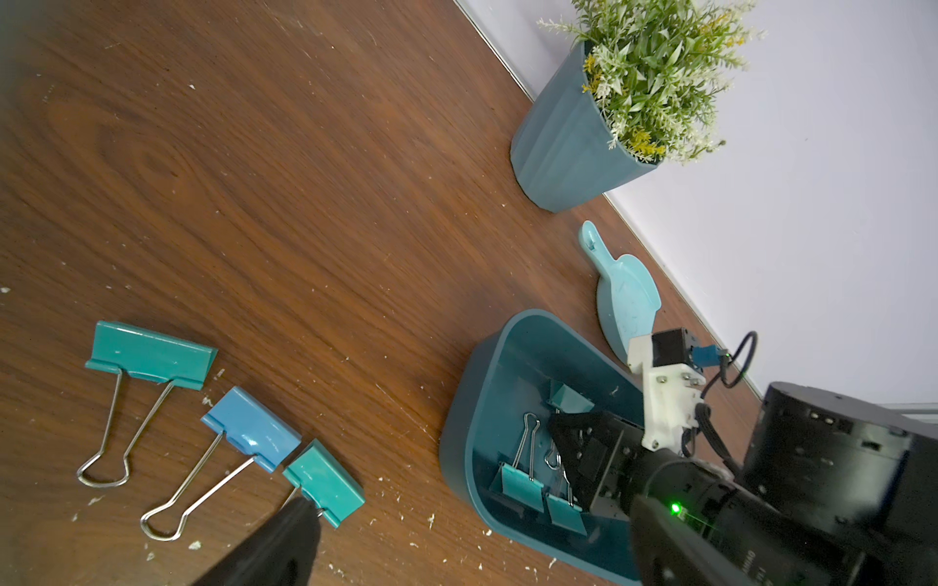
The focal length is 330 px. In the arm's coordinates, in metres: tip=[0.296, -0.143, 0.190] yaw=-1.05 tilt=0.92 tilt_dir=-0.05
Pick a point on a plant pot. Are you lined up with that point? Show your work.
Plant pot: pixel (564, 161)
Going straight down, the gripper lands at: (325, 443)
Offset right in the picture ≈ 0.185 m
Offset up in the picture ≈ 0.249 m
Picture right, in the arm's axes = (cos(yaw), sin(yaw)) = (cos(-1.05), sin(-1.05)) = (0.498, -0.867)
Picture up, in the arm's axes = (-sin(yaw), cos(yaw)) = (0.867, 0.498)
Move = offset right · picture right + offset up · picture up = 0.185 · (0.498, -0.867) + 0.249 · (0.867, 0.498) = (0.308, -0.036) m
Target = tip + move = (0.296, -0.143) + (0.308, -0.036) = (0.604, -0.179) m
Distance to move = √(0.308² + (-0.036)²) = 0.310 m
Lined up (within 0.02 m)? 0.310 ≥ 0.02, so no
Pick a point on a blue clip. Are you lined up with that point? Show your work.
Blue clip: pixel (242, 422)
Going straight down, the gripper lands at: (325, 443)
Offset right in the picture ≈ -0.052 m
Offset up in the picture ≈ 0.016 m
Picture right, in the arm's axes = (cos(yaw), sin(yaw)) = (cos(-1.05), sin(-1.05)) = (0.498, -0.867)
Picture up, in the arm's axes = (-sin(yaw), cos(yaw)) = (0.867, 0.498)
Move = offset right · picture right + offset up · picture up = -0.052 · (0.498, -0.867) + 0.016 · (0.867, 0.498) = (-0.012, 0.053) m
Target = tip + move = (0.296, -0.143) + (-0.012, 0.053) = (0.284, -0.090) m
Distance to move = √((-0.012)² + 0.053²) = 0.054 m
Lined up (within 0.02 m)? 0.054 ≥ 0.02, so no
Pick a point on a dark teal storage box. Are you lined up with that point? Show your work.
Dark teal storage box: pixel (535, 352)
Going straight down, the gripper lands at: (325, 443)
Offset right in the picture ≈ 0.195 m
Offset up in the picture ≈ 0.074 m
Picture right, in the arm's axes = (cos(yaw), sin(yaw)) = (cos(-1.05), sin(-1.05)) = (0.498, -0.867)
Picture up, in the arm's axes = (-sin(yaw), cos(yaw)) = (0.867, 0.498)
Move = offset right · picture right + offset up · picture up = 0.195 · (0.498, -0.867) + 0.074 · (0.867, 0.498) = (0.161, -0.132) m
Target = tip + move = (0.296, -0.143) + (0.161, -0.132) = (0.457, -0.275) m
Distance to move = √(0.161² + (-0.132)²) = 0.208 m
Lined up (within 0.02 m)? 0.208 ≥ 0.02, so no
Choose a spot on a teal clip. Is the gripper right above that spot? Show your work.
Teal clip: pixel (154, 357)
Going straight down, the gripper lands at: (325, 443)
Offset right in the picture ≈ -0.098 m
Offset up in the picture ≈ 0.050 m
Picture right, in the arm's axes = (cos(yaw), sin(yaw)) = (cos(-1.05), sin(-1.05)) = (0.498, -0.867)
Picture up, in the arm's axes = (-sin(yaw), cos(yaw)) = (0.867, 0.498)
Move = offset right · picture right + offset up · picture up = -0.098 · (0.498, -0.867) + 0.050 · (0.867, 0.498) = (-0.005, 0.110) m
Target = tip + move = (0.296, -0.143) + (-0.005, 0.110) = (0.291, -0.033) m
Distance to move = √((-0.005)² + 0.110²) = 0.110 m
Lined up (within 0.02 m)? 0.110 ≥ 0.02, so no
